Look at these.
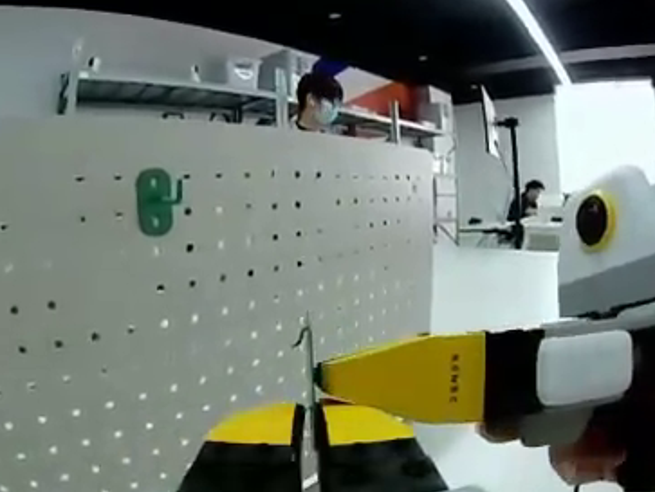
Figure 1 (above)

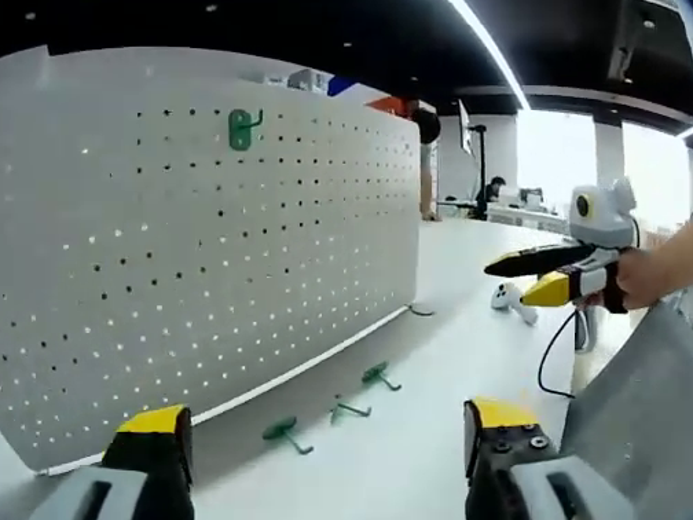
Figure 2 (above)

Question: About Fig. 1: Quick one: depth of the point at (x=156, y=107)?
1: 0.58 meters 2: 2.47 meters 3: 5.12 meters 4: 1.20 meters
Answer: 2: 2.47 meters

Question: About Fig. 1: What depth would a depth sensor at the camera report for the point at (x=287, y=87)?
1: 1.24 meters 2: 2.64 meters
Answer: 2: 2.64 meters

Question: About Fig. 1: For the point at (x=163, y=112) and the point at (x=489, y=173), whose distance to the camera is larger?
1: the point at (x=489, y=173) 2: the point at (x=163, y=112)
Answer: 1: the point at (x=489, y=173)

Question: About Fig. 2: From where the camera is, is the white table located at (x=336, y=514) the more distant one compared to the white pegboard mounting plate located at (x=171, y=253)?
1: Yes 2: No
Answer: 2: No

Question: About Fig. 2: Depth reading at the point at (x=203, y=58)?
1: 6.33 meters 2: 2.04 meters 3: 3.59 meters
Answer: 2: 2.04 meters

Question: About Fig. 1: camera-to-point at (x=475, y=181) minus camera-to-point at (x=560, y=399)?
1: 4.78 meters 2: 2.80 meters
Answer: 1: 4.78 meters

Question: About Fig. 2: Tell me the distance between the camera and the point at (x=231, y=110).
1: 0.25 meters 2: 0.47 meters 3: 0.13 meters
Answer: 1: 0.25 meters

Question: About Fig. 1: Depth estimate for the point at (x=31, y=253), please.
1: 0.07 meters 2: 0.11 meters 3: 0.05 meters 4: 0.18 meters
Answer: 4: 0.18 meters

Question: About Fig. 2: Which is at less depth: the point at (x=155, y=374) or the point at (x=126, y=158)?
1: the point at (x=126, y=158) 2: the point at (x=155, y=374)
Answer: 1: the point at (x=126, y=158)

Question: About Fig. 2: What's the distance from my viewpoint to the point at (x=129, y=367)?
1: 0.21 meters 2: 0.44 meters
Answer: 1: 0.21 meters

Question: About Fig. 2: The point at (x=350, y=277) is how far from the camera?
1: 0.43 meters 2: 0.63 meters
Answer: 1: 0.43 meters

